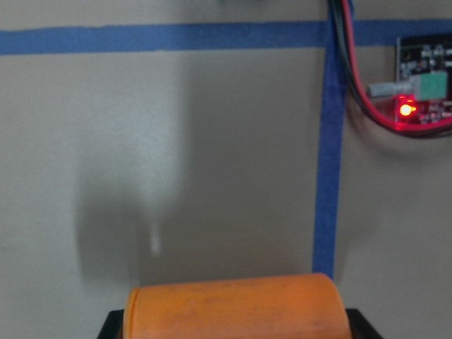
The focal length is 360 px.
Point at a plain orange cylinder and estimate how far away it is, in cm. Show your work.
Pixel: (282, 326)
Edges: (123, 325), (348, 325)
Span in pixels = 348 − 123 = 225 px
Actual span ≈ 7.4 cm
Distance = focal length × actual span ÷ span in pixels = 360 × 7.4 ÷ 225 = 11.8 cm
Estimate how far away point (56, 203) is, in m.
0.157
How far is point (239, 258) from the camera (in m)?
0.165
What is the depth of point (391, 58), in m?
0.148
